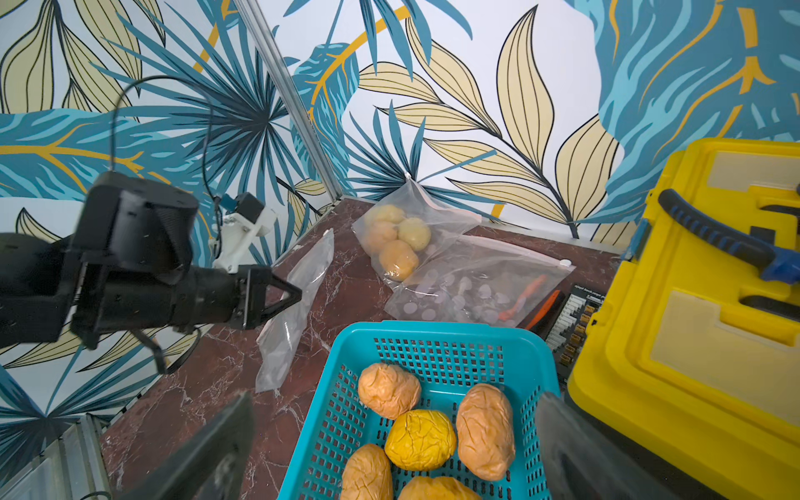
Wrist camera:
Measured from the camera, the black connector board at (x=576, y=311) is 40.8 cm away.
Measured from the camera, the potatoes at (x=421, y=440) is 32.2 cm away.
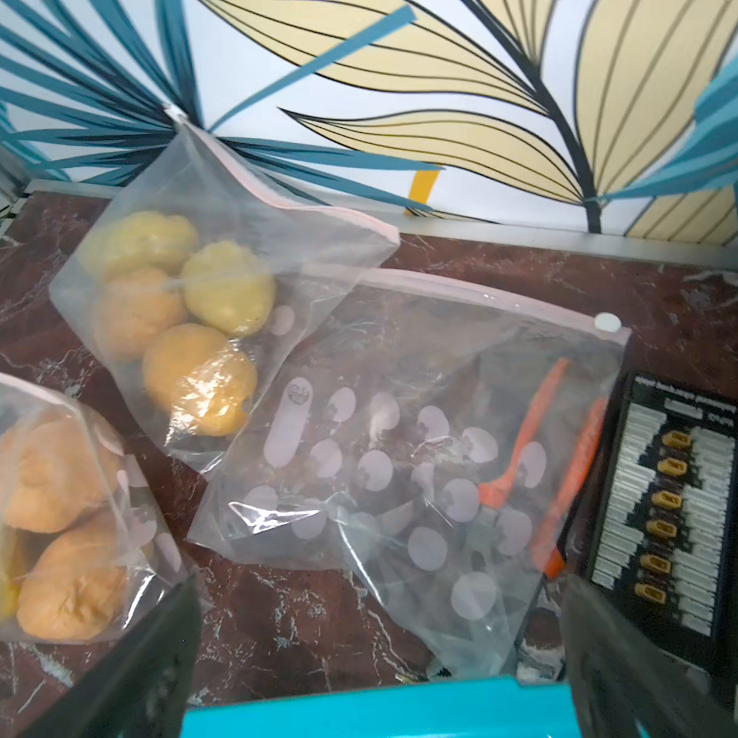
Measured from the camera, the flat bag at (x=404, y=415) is 30.2 cm away.
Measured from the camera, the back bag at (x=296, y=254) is 31.5 cm away.
